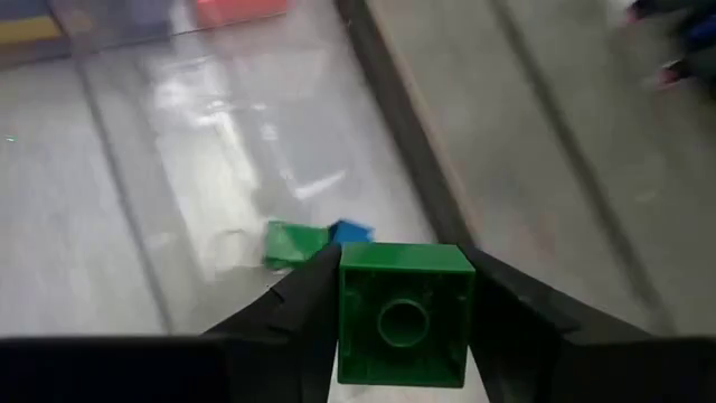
What is the Euclidean distance from the gripper fingertips to the green square block located at column 405, row 314 in centimeters? A rough figure will do. Digits only.

2

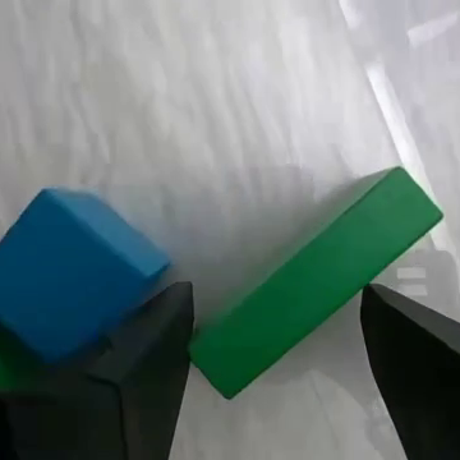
What is the Euclidean distance from the gripper fingertips to the blue block located at column 63, row 267 in centimeters? A rough figure will do. Digits only.

5

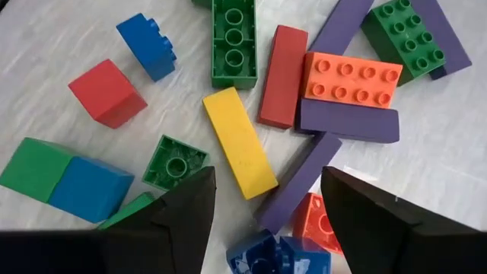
What is the Euclidean distance from the gripper fingertips to the yellow block in centimeters? A rough figure will do. Digits only.

6

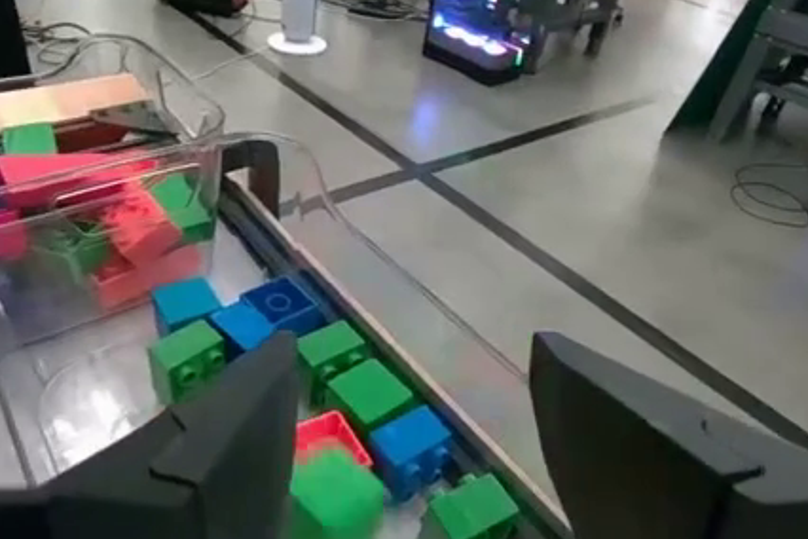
What is the Euclidean distance from the gripper fingertips to the green block located at column 336, row 500 in centimeters? A rough figure will do. Digits only.

13

